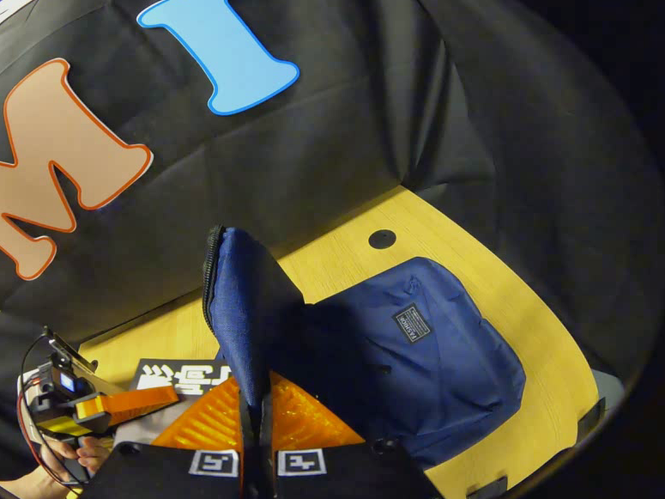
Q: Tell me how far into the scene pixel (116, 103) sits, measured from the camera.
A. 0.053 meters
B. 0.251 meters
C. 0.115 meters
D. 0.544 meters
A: B
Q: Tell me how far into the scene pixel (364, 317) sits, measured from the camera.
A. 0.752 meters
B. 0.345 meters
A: B
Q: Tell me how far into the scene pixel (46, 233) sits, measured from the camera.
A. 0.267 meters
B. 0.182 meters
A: A
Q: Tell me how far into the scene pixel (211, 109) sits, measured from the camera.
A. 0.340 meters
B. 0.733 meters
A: A
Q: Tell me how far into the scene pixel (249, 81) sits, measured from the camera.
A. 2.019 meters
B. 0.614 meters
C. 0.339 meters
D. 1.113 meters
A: C
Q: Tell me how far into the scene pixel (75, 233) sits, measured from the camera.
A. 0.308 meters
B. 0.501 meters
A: A
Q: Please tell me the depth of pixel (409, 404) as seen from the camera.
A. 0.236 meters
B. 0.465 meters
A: A
